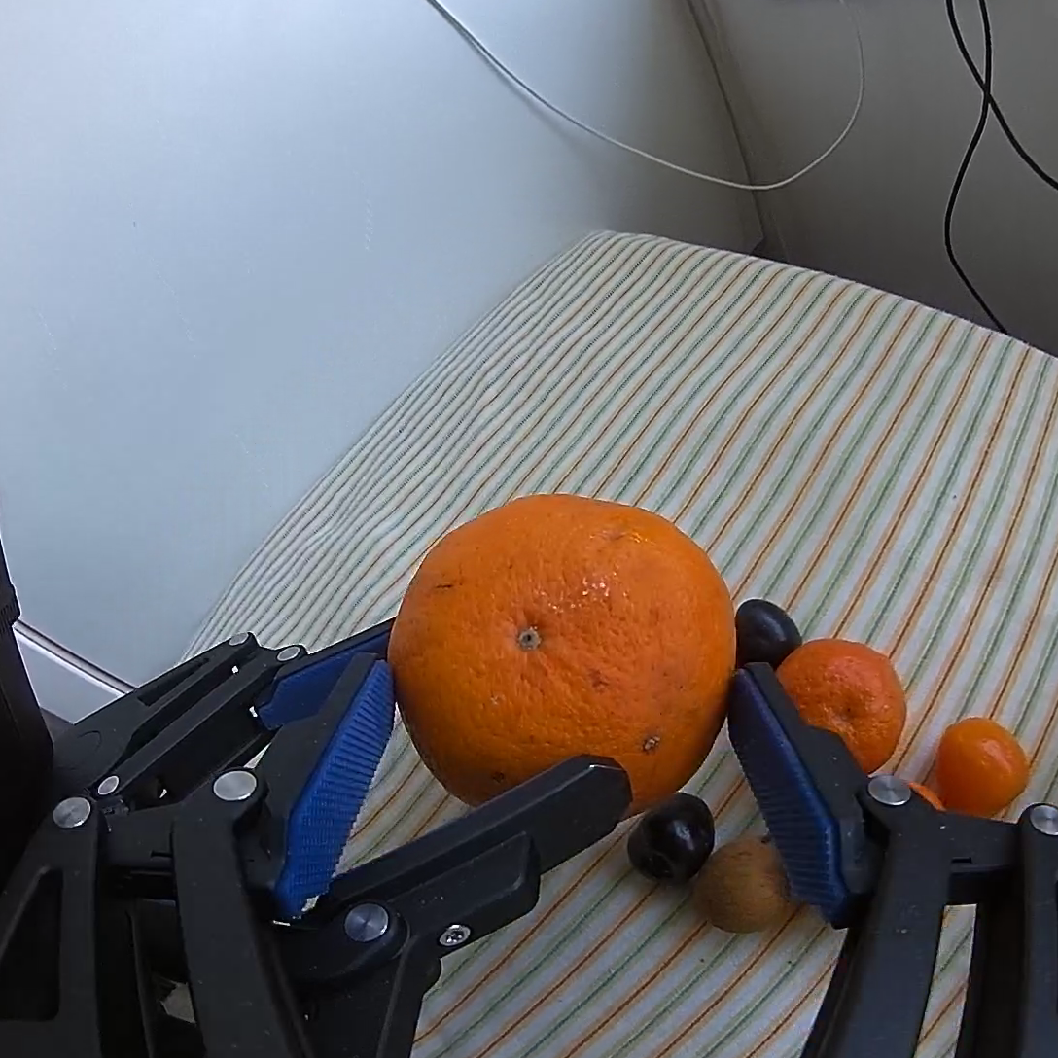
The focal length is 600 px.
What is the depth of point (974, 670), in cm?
13.4
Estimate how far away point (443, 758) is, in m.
0.105
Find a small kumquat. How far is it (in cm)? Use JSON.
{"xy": [982, 766], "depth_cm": 10.7}
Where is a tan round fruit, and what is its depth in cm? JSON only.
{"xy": [744, 883], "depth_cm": 11.6}
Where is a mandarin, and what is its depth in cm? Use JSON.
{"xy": [844, 700], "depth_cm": 12.2}
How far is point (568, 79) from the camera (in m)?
0.309
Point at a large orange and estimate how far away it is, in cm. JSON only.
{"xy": [564, 645], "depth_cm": 9.9}
